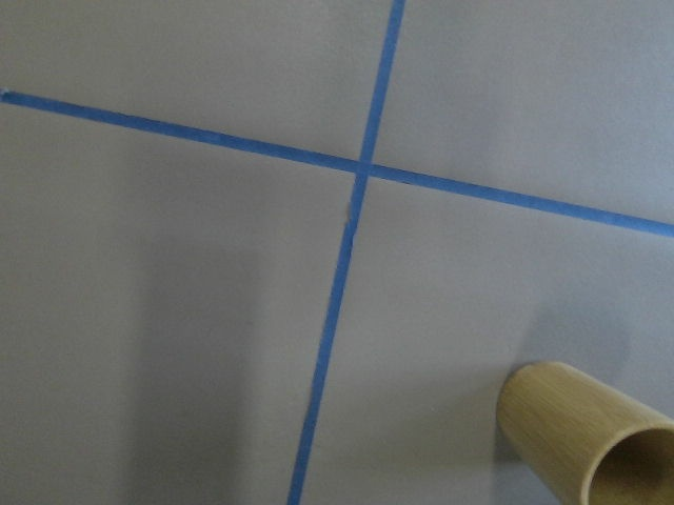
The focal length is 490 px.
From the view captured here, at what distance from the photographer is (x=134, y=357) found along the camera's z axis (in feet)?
1.257

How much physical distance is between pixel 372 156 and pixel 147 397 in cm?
26.0

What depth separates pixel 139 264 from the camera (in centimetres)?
38.2

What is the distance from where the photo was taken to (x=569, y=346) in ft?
1.287

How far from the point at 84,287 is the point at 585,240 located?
0.399m

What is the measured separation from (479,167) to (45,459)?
0.414 meters

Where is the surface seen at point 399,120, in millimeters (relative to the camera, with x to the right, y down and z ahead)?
(49, -104, 386)

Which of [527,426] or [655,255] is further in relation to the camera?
[655,255]

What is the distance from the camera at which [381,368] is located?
38.9 centimetres

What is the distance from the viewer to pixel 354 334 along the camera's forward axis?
388mm

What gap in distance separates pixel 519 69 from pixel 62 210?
37.7 centimetres

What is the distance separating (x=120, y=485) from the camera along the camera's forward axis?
384 mm

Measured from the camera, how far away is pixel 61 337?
1.250 feet

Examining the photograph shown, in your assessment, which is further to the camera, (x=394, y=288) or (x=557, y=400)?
(x=394, y=288)

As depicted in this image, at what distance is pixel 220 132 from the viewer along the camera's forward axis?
0.381 meters

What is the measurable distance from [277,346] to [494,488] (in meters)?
0.209

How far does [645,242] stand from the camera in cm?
39.2

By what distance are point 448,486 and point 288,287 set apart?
20.6 cm

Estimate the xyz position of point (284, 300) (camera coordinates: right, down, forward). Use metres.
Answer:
(-0.042, 0.039, 0.386)

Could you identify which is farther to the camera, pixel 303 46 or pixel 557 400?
pixel 303 46

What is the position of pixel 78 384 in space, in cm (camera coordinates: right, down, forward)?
(-20.4, 10.5, 38.2)
